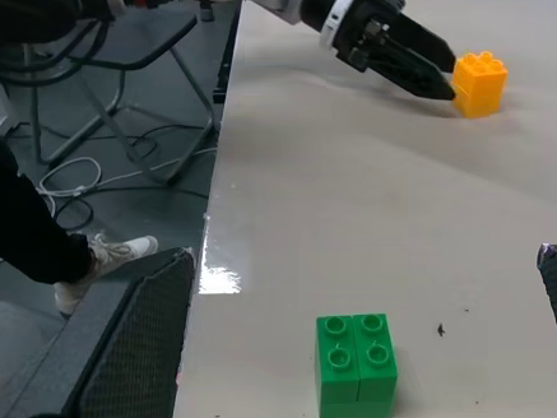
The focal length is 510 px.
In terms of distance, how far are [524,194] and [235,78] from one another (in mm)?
254

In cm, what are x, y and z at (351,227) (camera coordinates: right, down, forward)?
(4.4, 1.1, 30.0)

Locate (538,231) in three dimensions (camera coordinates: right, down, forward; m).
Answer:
(0.154, 0.013, 0.287)

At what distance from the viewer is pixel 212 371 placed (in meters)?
0.235

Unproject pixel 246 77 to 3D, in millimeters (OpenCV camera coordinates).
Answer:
(-27, -114, 440)

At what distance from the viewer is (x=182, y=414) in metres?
0.220

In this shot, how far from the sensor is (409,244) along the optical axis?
0.287 m

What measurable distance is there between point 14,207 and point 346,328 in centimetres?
87.6

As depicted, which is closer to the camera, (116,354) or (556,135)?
(116,354)

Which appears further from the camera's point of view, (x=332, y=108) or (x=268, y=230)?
(x=332, y=108)

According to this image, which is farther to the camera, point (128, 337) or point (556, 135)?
point (556, 135)

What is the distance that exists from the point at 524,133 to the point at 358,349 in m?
0.256

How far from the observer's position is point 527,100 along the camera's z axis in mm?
403

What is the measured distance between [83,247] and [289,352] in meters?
0.976

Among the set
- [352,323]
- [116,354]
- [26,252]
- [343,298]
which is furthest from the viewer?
[26,252]

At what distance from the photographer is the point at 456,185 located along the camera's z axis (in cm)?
32.4

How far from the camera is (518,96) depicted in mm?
407

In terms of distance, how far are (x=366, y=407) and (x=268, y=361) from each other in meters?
0.054

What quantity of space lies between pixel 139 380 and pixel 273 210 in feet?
0.794

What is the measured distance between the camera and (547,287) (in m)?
0.094

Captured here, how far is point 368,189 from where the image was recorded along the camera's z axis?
325 millimetres

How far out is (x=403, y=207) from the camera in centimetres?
31.0

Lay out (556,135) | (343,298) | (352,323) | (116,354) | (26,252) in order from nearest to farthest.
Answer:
1. (116,354)
2. (352,323)
3. (343,298)
4. (556,135)
5. (26,252)
